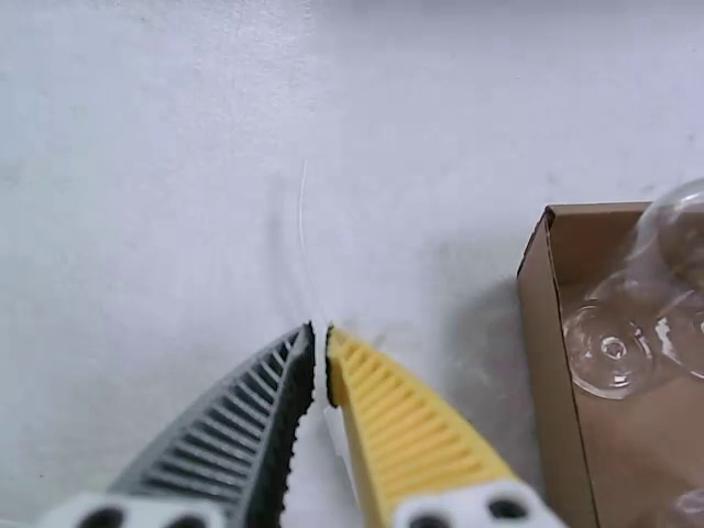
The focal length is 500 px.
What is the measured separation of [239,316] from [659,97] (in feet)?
0.775

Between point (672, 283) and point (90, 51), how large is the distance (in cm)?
30.3

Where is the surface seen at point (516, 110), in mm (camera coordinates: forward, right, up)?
(253, 83, 79)

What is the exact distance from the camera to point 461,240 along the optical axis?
219 millimetres

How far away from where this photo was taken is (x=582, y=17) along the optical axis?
0.934 ft

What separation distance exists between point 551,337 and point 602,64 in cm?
17.7

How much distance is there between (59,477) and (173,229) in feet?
0.350

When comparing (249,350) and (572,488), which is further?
(249,350)

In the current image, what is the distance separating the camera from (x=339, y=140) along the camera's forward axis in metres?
0.247

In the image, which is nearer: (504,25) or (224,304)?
(224,304)

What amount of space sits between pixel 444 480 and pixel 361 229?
15.1 cm

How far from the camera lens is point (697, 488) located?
0.174 m

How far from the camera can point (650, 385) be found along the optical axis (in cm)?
19.1

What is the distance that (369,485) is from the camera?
0.085 meters

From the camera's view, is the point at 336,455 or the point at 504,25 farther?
the point at 504,25

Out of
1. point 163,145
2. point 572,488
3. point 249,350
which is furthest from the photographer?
point 163,145

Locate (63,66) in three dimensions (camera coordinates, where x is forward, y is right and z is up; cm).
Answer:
(27.5, -16.1, 11.0)

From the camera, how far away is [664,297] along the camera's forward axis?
138 millimetres

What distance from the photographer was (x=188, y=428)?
9.1 cm

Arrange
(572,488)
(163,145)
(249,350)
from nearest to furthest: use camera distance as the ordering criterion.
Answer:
(572,488)
(249,350)
(163,145)

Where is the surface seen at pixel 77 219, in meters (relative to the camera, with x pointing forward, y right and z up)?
(0.230, -0.127, 0.021)

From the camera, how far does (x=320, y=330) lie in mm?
200

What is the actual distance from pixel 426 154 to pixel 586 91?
0.094 m
